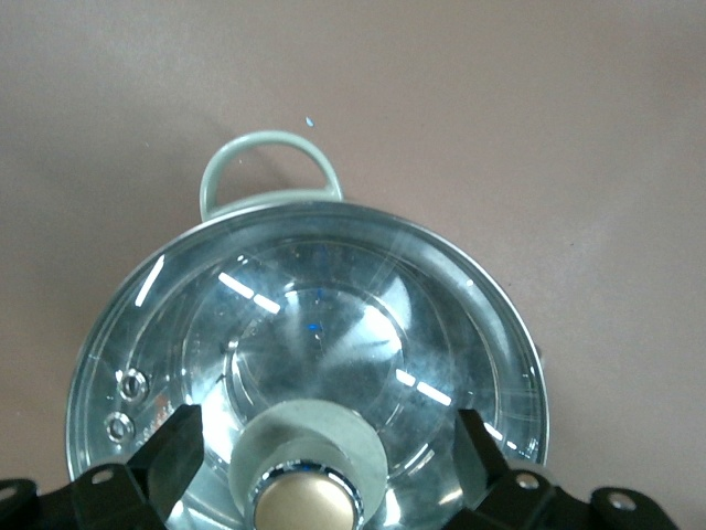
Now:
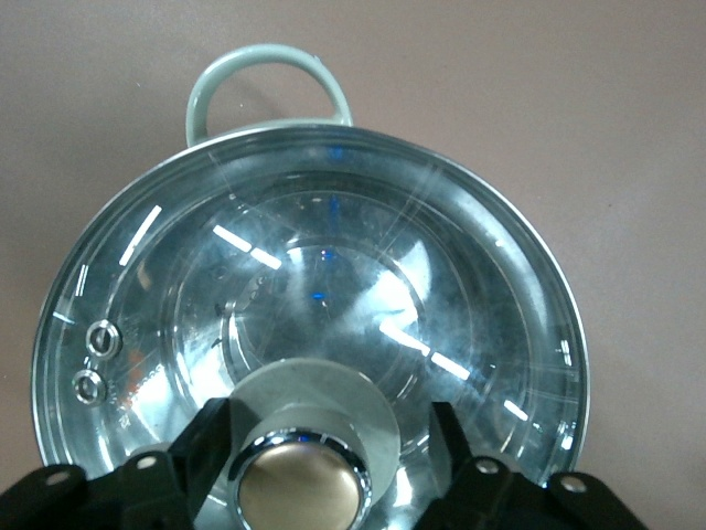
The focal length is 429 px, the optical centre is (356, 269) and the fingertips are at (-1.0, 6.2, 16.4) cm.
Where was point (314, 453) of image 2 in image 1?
[315, 481]
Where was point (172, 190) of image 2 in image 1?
[189, 255]
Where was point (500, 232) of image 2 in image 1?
[468, 284]
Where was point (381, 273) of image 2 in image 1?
[367, 310]
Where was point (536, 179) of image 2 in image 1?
[506, 222]
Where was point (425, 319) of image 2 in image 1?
[408, 348]
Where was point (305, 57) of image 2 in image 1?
[300, 141]
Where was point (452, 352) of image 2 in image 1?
[435, 381]
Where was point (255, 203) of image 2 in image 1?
[255, 253]
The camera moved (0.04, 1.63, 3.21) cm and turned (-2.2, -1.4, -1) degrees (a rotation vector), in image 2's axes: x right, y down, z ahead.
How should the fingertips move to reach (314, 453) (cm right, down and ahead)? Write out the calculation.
Match in image 1: (315, 481)
Lens distortion: small
Corrected for the turn = (315, 481) rotated by (2.2, 1.4, 1) degrees = (323, 460)
Disparity in x = 323 - 314 = 9 px, too small to triangulate
Depth ≈ 12.8 cm
Right of the camera = (x - centre x) · depth / focal length = (314 - 356) · 12.8 / 429 = -1.3 cm
Down from the camera = (y - centre y) · depth / focal length = (453 - 269) · 12.8 / 429 = 5.5 cm
From the fingertips = (right, down, depth) - fingertips = (-1.3, 5.5, 12.8) - (-1.0, 6.2, 16.4) = (-0.3, -0.7, -3.6) cm
Would closing now pinch that exact spot? maybe
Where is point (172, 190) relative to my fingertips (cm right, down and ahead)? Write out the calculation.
Match in image 1: (189, 255)
Lens distortion: small
Corrected for the turn = (189, 255) rotated by (2.2, 1.4, 1) degrees = (201, 236)
Disparity in y = 236 - 190 = 46 px
Pixels from centre = 236 - 269 = -33 px
Depth = (focal length · move down - pixels from centre · move ahead) / disparity = (429 · 1.63 - (-33) · 3.21) / 46 = (699.27 - (-105.93)) / 46 = 805.2 / 46 = 17.5 cm
Right of the camera = (x - centre x) · depth / focal length = (172 - 356) · 17.5 / 429 = -7.5 cm
Down from the camera = (y - centre y) · depth / focal length = (190 - 269) · 17.5 / 429 = -3.2 cm
From the fingertips = (right, down, depth) - fingertips = (-7.5, -3.2, 17.5) - (-1.0, 6.2, 16.4) = (-6.5, -9.4, 1.1) cm
Would closing now pinch that exact spot? no
